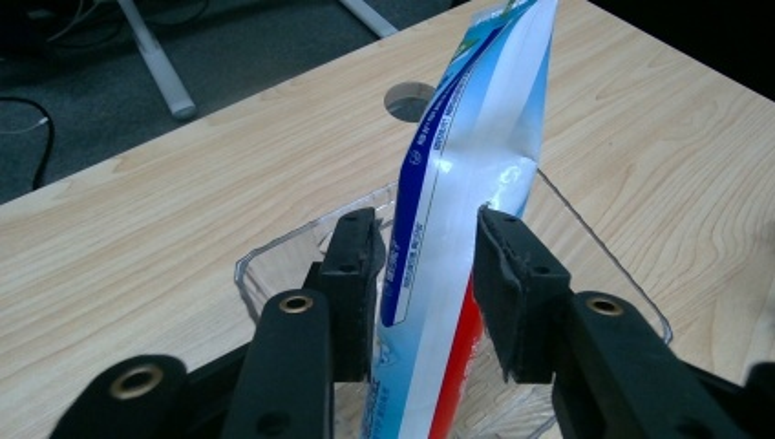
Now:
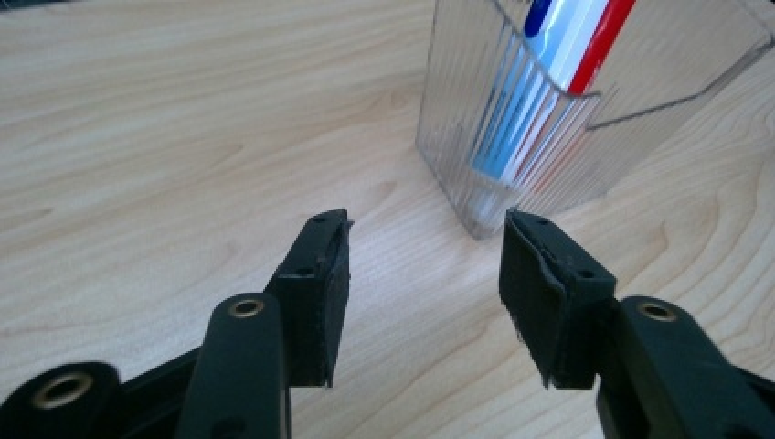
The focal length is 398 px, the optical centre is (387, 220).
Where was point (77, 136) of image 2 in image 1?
out of view
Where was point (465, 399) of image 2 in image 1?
out of view
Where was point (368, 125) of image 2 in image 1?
hidden
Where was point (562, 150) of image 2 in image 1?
out of view
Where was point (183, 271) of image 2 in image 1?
out of view
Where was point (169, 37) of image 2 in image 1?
[30, 268]
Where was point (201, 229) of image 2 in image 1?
out of view
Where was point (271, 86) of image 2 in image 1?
[147, 316]
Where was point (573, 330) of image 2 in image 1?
on the gripper
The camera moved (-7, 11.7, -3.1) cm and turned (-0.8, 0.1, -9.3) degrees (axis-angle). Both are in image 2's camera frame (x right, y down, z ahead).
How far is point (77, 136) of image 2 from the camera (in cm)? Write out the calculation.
In image 1: out of view, so can't triangulate
Depth: about 22.3 cm
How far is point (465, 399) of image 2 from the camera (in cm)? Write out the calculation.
In image 1: out of view, so can't triangulate
Depth: about 17.5 cm
